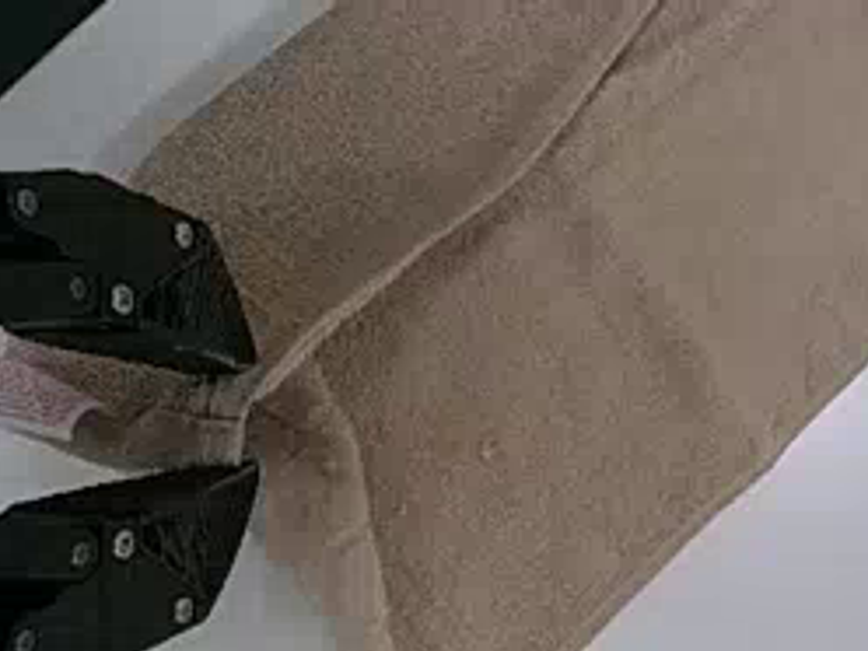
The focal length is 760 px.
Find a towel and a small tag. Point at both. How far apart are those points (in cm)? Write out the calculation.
Towel: pixel (593, 218), depth: about 29.6 cm
Small tag: pixel (26, 404), depth: about 21.4 cm
Difference across the image: about 18.4 cm
Depth difference = 29.6 - 21.4 = 8.2 cm
Total distance = sqrt(difference across the image^2 + depth difference^2) = sqrt(18.4^2 + 8.2^2) = 20.1 cm
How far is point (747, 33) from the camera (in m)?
0.330
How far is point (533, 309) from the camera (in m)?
0.288
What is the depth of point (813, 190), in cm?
34.7
